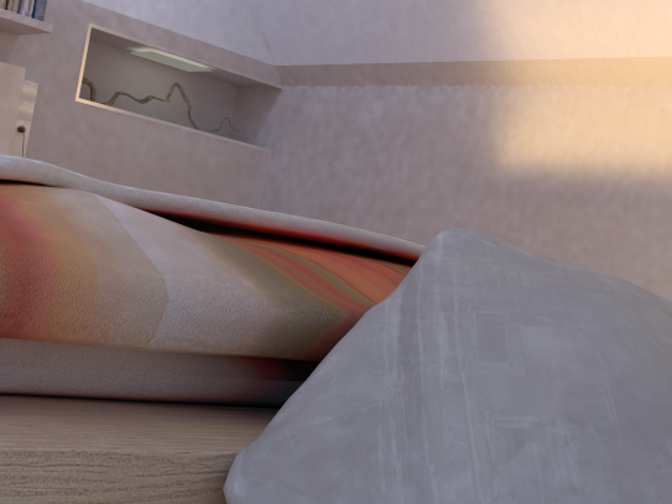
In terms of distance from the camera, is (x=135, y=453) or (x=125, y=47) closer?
(x=135, y=453)

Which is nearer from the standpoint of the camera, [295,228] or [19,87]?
[295,228]

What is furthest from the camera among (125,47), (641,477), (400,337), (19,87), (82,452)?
(125,47)

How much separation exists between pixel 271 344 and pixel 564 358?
0.66 ft

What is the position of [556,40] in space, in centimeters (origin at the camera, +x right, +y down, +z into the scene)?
(73, -70, 371)

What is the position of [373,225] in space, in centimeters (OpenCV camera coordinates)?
(14, -10, 431)

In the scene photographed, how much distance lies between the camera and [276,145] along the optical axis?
474cm

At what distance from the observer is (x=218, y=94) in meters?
4.89

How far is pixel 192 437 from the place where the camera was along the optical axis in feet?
2.22

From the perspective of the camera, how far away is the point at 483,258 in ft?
3.13

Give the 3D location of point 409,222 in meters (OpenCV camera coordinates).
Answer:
(0.27, -0.11, 4.19)

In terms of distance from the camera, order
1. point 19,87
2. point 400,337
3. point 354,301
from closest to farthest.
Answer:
1. point 400,337
2. point 354,301
3. point 19,87

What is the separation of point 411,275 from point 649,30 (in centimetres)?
282

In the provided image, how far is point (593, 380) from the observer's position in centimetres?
69

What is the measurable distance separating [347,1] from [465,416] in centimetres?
369

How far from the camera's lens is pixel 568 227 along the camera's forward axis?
3730 millimetres

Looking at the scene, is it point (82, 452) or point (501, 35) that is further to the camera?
point (501, 35)

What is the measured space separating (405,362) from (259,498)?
15 cm

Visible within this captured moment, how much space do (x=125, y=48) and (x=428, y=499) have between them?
406 centimetres

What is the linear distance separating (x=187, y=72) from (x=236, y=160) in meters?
0.48

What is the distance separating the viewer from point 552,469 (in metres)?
0.63

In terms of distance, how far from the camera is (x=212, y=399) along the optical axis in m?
0.82

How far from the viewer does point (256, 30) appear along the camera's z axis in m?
4.62
